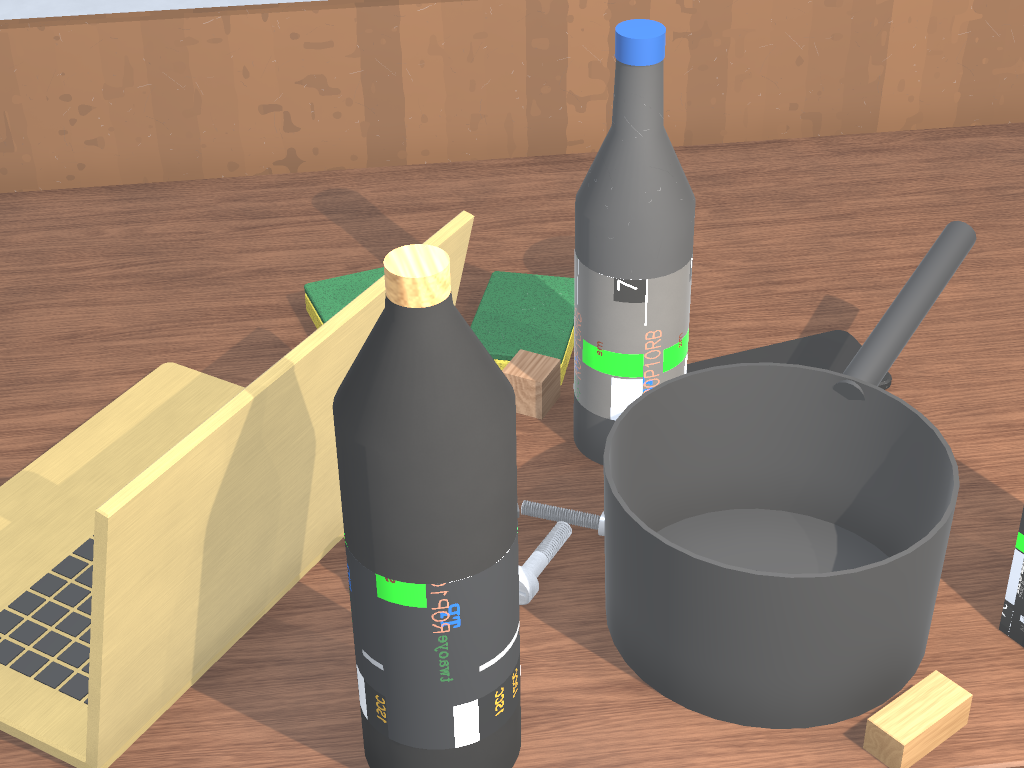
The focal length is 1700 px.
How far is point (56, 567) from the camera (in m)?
1.053
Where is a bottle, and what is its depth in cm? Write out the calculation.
Pixel: (631, 249)
Opposite edges: (575, 241), (692, 242)
Size in pixels = sqrt((692 - 575)**2 + (242 - 241)**2) = 117 px
Real size ~ 7.4 cm
Depth = focal length * real size / size in pixels = 1700 * 7.4 / 117 = 107.5 cm
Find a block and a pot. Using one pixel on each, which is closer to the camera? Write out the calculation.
Block: pixel (917, 721), depth ~ 92.1 cm
Pot: pixel (786, 510), depth ~ 110.1 cm
Depths: 92.1 < 110.1
Answer: block
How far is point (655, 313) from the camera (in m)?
1.078
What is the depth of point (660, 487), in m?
1.069
